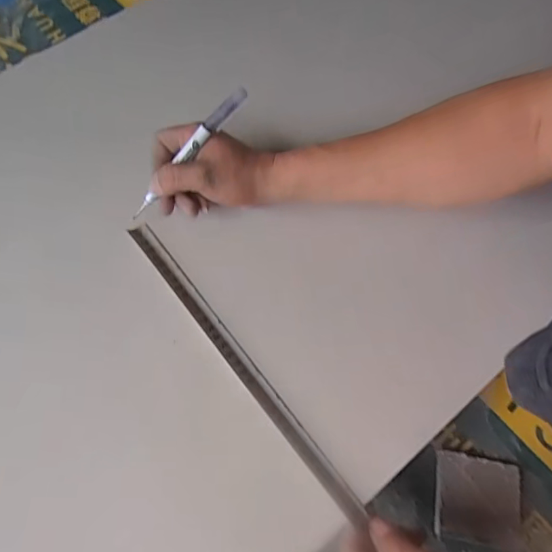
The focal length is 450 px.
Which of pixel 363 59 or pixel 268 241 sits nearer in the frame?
pixel 268 241

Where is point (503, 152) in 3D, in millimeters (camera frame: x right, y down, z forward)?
(180, -100, 380)

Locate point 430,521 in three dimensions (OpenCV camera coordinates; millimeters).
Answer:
(136, 218, 438)

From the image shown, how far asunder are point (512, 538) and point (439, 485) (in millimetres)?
68

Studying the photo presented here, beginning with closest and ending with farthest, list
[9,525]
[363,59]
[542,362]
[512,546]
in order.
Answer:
[542,362], [9,525], [512,546], [363,59]

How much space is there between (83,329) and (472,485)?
38.2cm

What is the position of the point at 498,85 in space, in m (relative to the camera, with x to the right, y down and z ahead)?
(0.181, -0.159, 0.386)

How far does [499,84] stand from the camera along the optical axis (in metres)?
0.39

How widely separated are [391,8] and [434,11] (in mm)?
74

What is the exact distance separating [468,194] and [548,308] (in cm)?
13.0

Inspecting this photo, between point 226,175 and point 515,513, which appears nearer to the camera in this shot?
point 226,175

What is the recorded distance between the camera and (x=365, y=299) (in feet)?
1.54

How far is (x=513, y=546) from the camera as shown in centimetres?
42.9

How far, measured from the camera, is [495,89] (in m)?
0.39

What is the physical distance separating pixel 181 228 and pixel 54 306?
0.14 m

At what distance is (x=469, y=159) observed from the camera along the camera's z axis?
0.39 metres

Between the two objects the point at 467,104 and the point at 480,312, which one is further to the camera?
the point at 480,312

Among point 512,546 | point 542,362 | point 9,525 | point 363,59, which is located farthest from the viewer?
point 363,59

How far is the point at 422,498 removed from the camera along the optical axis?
0.45m

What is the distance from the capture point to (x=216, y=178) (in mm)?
391

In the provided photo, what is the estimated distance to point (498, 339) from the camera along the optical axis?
0.45 m

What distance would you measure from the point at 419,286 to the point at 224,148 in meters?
0.23

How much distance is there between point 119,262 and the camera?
43.0 cm
